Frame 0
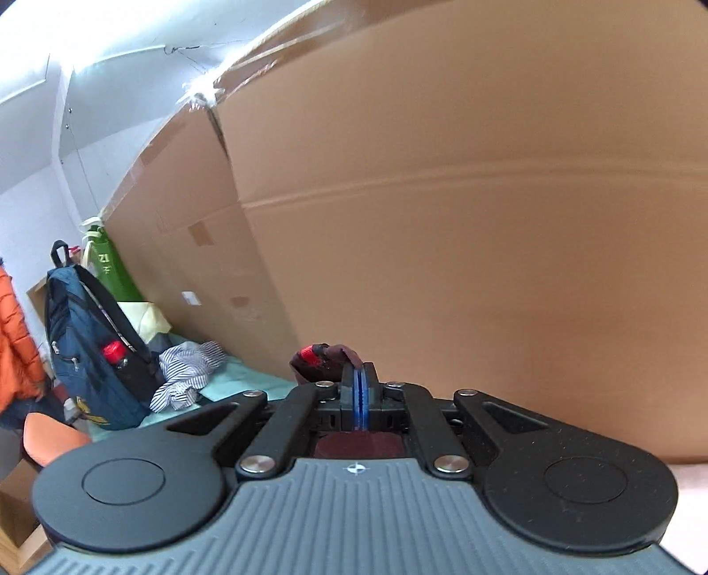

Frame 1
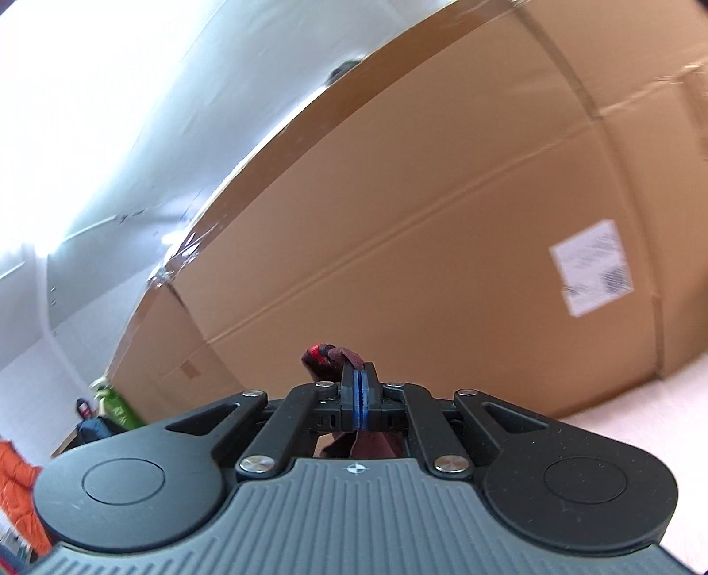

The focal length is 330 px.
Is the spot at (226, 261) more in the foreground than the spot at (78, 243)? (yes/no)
yes
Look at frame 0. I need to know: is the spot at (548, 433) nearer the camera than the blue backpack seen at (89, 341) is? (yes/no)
yes
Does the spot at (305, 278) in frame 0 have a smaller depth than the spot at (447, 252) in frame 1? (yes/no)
no
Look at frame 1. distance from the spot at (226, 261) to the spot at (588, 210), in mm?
453
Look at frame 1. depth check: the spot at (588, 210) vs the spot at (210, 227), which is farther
spot at (210, 227)
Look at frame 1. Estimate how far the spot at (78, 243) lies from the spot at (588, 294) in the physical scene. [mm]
3831
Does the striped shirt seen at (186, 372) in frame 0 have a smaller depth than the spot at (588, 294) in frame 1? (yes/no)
no
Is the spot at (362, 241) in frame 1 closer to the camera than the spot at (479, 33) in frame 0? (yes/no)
no
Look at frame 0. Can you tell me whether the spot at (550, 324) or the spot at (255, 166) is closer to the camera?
spot at (550, 324)
